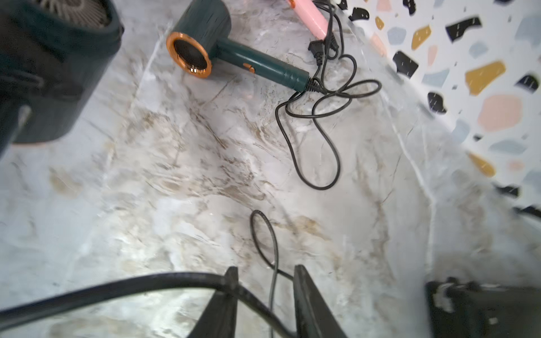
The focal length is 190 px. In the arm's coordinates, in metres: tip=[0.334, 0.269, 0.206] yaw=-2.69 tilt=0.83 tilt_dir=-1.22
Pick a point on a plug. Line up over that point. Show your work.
Plug: pixel (316, 48)
Going straight down, the gripper lands at: (253, 255)
Offset right in the image ≈ 0.115 m
Offset up in the image ≈ 0.357 m
Image right, in the arm's axes = (cos(yaw), sin(yaw)) = (cos(-2.69), sin(-2.69)) = (-0.900, -0.436)
Image up, in the arm's axes = (-sin(yaw), cos(yaw)) = (0.436, -0.900)
Move = offset right · image right + offset up · image up = 0.115 · (-0.900, -0.436) + 0.357 · (0.436, -0.900) = (0.052, -0.371) m
New position = tip + move = (0.334, 0.269) + (0.052, -0.371) = (0.386, -0.102) m
Length of the move = √(0.052² + (-0.371)²) = 0.375 m
Lined up already (within 0.02 m)? 0.375 ≥ 0.02, so no
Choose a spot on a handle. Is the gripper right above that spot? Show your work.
Handle: pixel (260, 64)
Going straight down, the gripper lands at: (253, 255)
Offset right in the image ≈ 0.002 m
Offset up in the image ≈ 0.279 m
Image right, in the arm's axes = (cos(yaw), sin(yaw)) = (cos(-2.69), sin(-2.69)) = (-0.900, -0.436)
Image up, in the arm's axes = (-sin(yaw), cos(yaw)) = (0.436, -0.900)
Move = offset right · image right + offset up · image up = 0.002 · (-0.900, -0.436) + 0.279 · (0.436, -0.900) = (0.120, -0.252) m
New position = tip + move = (0.334, 0.269) + (0.120, -0.252) = (0.454, 0.017) m
Length of the move = √(0.120² + (-0.252)²) = 0.279 m
Lined up (within 0.02 m)? 0.279 ≥ 0.02, so no
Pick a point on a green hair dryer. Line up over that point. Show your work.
Green hair dryer: pixel (198, 41)
Going straight down, the gripper lands at: (253, 255)
Offset right in the image ≈ -0.094 m
Offset up in the image ≈ 0.280 m
Image right, in the arm's axes = (cos(yaw), sin(yaw)) = (cos(-2.69), sin(-2.69)) = (-0.900, -0.436)
Image up, in the arm's axes = (-sin(yaw), cos(yaw)) = (0.436, -0.900)
Move = offset right · image right + offset up · image up = -0.094 · (-0.900, -0.436) + 0.280 · (0.436, -0.900) = (0.207, -0.211) m
New position = tip + move = (0.334, 0.269) + (0.207, -0.211) = (0.541, 0.058) m
Length of the move = √(0.207² + (-0.211)²) = 0.296 m
Lined up already (within 0.02 m)? 0.296 ≥ 0.02, so no
